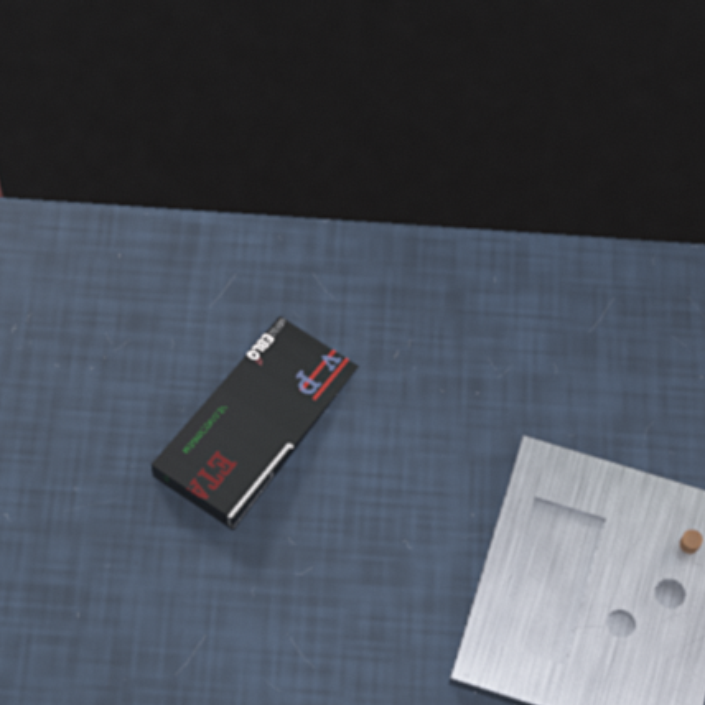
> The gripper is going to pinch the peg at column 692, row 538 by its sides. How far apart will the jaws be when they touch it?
0.8 centimetres
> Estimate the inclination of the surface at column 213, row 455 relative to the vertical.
82°
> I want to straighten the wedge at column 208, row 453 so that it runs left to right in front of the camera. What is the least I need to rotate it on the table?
56°
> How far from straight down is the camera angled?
26°
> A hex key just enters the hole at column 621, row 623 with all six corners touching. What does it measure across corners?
1.2 centimetres
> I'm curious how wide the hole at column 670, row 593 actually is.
1.3 centimetres
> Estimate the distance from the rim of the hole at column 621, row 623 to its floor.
0.5 centimetres
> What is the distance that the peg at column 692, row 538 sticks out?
0.7 centimetres
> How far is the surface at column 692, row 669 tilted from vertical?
90°
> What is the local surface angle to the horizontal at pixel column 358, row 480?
0°
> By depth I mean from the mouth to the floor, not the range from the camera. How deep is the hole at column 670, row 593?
0.8 centimetres
